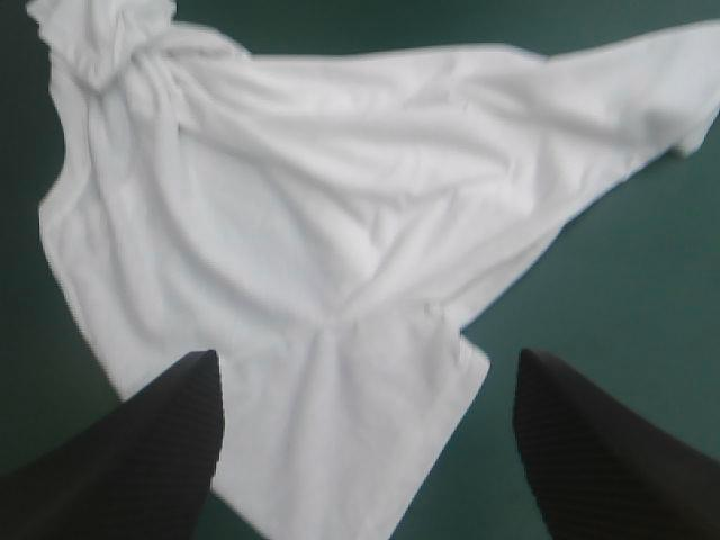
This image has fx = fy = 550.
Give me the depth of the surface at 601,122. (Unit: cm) 41.3 cm
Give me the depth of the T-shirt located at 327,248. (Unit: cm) 42.2 cm
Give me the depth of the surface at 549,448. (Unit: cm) 10.3 cm
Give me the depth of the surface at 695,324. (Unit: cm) 38.1 cm
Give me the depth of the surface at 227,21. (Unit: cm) 52.3 cm
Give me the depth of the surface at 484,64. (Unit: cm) 44.8 cm
